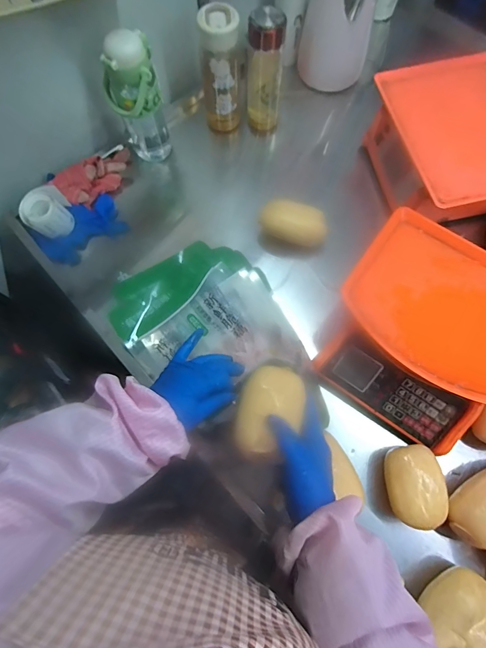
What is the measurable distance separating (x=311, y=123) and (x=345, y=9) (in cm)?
24.4

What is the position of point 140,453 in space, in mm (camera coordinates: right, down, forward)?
(-109, 138, 380)

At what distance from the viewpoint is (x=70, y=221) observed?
26.17 inches

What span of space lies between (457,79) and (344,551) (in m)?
0.777

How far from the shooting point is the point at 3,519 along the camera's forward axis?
299 millimetres

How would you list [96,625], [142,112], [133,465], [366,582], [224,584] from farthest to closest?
[142,112], [133,465], [366,582], [224,584], [96,625]

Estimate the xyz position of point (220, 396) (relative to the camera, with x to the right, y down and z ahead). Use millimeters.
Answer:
(-29, 93, 457)

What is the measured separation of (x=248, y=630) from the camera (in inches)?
9.03

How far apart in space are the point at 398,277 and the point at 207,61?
499 millimetres

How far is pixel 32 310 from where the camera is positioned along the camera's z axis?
94.6 centimetres

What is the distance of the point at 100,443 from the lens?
0.358 m

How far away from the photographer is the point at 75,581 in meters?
0.226

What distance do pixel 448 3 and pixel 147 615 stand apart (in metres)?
1.598

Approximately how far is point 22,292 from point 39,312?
65mm

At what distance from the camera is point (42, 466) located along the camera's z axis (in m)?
0.341

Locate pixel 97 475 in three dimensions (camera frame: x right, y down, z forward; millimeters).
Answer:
(-145, 152, 357)

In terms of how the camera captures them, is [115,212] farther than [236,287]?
Yes

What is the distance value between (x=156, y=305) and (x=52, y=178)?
0.344 m

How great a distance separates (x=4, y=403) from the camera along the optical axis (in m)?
0.602

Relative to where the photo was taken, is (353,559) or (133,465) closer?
(353,559)

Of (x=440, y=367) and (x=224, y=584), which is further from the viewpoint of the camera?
(x=440, y=367)

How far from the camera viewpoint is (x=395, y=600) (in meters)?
0.330

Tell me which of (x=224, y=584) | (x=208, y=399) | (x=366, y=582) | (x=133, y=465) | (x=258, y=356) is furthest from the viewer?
(x=258, y=356)
